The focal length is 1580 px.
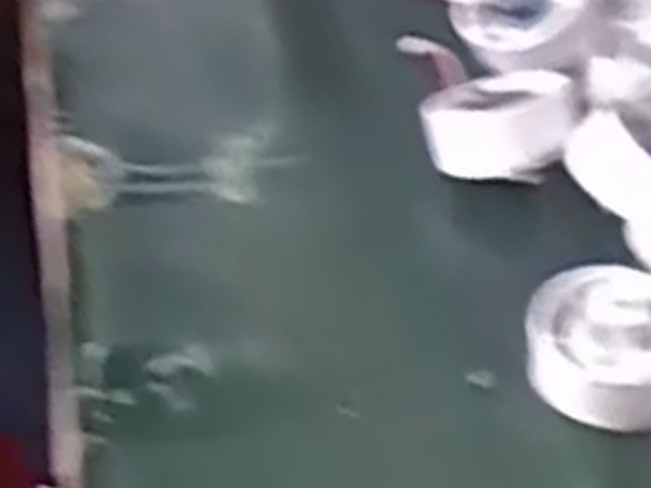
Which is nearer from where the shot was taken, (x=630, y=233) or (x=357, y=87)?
(x=630, y=233)

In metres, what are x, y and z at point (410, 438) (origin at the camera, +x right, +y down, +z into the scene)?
(0.029, 0.067, 0.539)

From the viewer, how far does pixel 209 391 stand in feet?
1.767

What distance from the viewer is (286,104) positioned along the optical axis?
0.706 metres

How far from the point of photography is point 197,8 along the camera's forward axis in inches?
29.92

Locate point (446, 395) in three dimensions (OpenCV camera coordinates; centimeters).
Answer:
(4.2, 5.3, 54.4)

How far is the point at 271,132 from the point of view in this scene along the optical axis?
27.62 inches

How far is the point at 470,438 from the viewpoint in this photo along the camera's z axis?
1.754 feet

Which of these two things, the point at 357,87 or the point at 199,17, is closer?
the point at 357,87

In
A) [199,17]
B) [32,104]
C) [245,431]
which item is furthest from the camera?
[199,17]

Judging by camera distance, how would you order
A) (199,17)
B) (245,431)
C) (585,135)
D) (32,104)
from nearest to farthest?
(245,431)
(585,135)
(32,104)
(199,17)

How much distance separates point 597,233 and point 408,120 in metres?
0.097

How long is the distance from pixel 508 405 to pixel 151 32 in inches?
11.77

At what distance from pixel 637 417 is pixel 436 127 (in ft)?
0.487

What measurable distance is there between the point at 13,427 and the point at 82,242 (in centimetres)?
47.2

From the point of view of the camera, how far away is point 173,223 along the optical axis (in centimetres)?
58.6

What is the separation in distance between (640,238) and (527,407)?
8.4cm

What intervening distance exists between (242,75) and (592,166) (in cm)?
20.3

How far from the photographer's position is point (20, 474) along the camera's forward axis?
1073 millimetres

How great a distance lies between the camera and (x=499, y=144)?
0.600m

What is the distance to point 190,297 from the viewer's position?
56.1 cm

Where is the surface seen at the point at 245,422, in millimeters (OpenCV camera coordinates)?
(-27, 59, 531)
